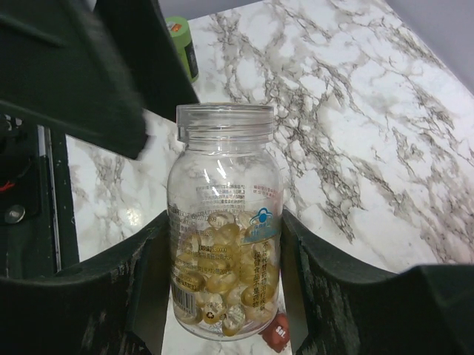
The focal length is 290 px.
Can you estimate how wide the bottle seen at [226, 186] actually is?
about 4.4 centimetres

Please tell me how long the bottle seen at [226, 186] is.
about 9.2 centimetres

